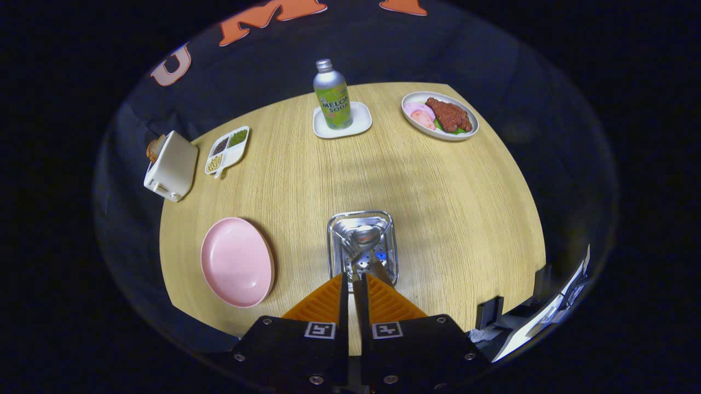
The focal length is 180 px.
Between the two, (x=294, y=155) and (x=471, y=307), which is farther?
(x=294, y=155)

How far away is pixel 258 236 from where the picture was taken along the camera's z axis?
0.278 m

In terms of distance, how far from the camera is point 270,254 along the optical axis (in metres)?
0.273

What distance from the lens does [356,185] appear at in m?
0.322

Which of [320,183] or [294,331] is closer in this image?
[294,331]

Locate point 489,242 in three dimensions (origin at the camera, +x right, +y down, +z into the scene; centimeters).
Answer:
(25.1, 8.1, 25.6)

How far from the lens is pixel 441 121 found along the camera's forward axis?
32.7cm

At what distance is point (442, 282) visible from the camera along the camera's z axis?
247 mm

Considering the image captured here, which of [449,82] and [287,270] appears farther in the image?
[449,82]

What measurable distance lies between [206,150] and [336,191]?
51.1 centimetres

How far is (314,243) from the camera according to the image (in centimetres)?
29.5

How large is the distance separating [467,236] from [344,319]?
10.97 inches

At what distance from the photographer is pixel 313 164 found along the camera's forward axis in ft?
1.142

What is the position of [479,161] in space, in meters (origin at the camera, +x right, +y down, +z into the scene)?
(0.271, -0.107, 0.310)

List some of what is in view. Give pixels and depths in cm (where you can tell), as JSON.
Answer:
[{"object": "fork", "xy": [350, 249], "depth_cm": 27.4}, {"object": "wire cutlery holder", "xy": [362, 219]}, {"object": "pink plate", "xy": [236, 261], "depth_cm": 28.7}, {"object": "white toaster", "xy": [171, 166]}, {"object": "small white coaster", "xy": [358, 121], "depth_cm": 37.4}, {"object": "soda bottle", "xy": [332, 96], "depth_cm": 26.8}]

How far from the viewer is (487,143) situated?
1.061ft

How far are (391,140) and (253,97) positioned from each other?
0.554 m

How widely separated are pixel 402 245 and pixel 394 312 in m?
0.202
